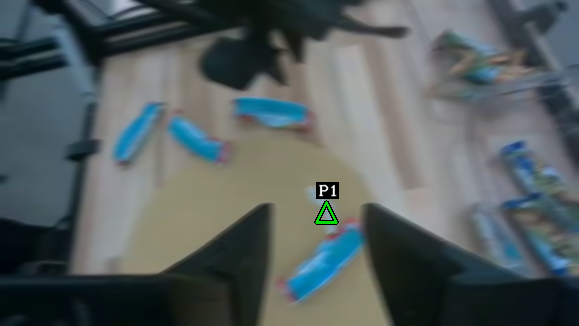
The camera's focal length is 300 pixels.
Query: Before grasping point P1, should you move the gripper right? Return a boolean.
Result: true
